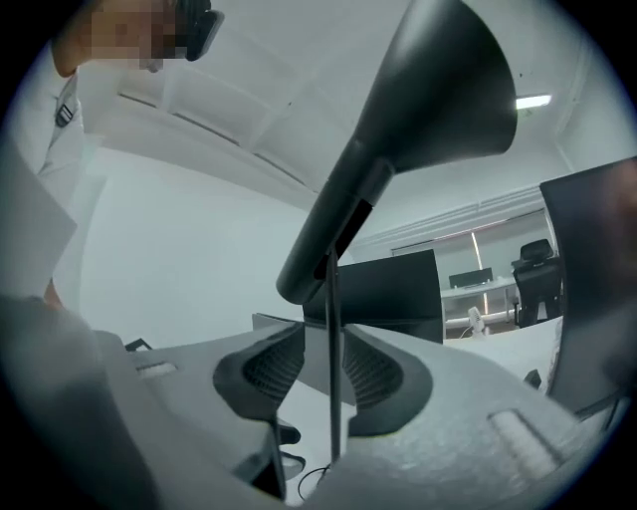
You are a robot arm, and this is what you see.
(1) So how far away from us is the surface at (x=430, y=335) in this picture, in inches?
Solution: 15.9 in
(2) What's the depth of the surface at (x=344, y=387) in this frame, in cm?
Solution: 35.7 cm
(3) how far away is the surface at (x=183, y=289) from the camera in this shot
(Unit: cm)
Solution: 103.9 cm
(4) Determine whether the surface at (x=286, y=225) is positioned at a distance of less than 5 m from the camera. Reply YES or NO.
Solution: YES
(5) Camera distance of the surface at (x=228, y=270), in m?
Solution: 1.417 m
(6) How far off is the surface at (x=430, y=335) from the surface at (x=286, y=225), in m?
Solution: 2.151 m
